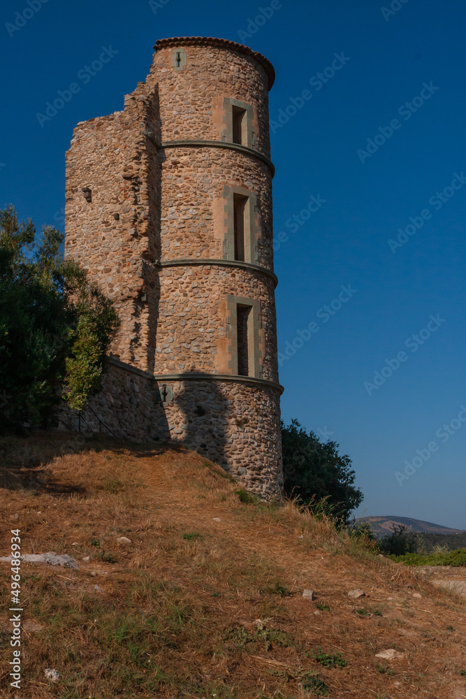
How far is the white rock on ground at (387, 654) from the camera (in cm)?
669.9
